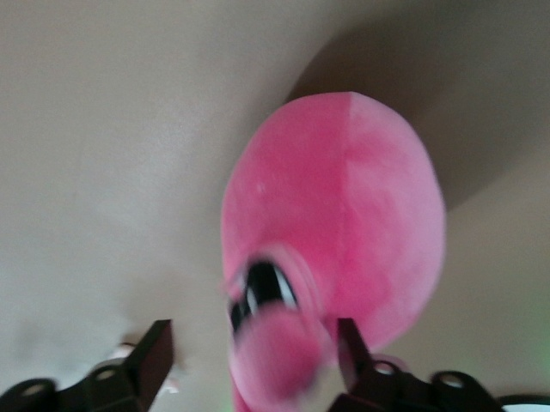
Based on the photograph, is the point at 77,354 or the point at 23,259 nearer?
the point at 23,259

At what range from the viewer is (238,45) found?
226 mm

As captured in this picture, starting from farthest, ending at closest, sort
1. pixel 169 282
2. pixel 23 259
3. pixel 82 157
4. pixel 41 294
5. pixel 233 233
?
pixel 41 294, pixel 23 259, pixel 169 282, pixel 82 157, pixel 233 233

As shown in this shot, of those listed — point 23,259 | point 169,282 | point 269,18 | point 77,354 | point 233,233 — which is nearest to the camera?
point 233,233

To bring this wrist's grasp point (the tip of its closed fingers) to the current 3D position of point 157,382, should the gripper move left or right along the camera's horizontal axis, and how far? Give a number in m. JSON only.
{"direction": "left", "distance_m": 0.038}

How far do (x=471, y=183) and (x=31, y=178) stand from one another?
43.3 cm

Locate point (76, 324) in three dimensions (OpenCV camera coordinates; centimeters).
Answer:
(-36.9, 21.5, 60.7)

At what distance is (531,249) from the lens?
0.979ft

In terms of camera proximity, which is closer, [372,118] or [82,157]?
[372,118]

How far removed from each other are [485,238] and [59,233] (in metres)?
0.480

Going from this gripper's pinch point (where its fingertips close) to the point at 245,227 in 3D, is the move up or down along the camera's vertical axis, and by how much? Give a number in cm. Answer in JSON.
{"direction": "up", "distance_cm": 5.0}

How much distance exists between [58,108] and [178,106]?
0.115 meters

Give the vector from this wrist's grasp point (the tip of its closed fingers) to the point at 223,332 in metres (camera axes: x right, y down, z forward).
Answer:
(-0.075, 0.138, 0.360)

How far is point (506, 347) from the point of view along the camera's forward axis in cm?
40.9

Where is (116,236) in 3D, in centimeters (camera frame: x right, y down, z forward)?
(-19.5, 3.5, 40.1)

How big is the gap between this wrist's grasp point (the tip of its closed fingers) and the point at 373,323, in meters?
0.062

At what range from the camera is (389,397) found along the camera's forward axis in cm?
9.4

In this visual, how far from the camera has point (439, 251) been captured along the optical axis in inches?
8.03

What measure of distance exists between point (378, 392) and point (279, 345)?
1.83 inches

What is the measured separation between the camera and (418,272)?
0.615 feet

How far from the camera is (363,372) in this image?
10.9cm

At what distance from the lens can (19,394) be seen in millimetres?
96

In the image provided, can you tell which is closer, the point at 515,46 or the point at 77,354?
the point at 515,46

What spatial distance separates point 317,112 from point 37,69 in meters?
0.237

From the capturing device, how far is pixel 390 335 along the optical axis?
18.8cm

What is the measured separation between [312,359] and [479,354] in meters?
0.411

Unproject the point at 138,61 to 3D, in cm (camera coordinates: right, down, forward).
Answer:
(-10.3, -10.9, 24.7)
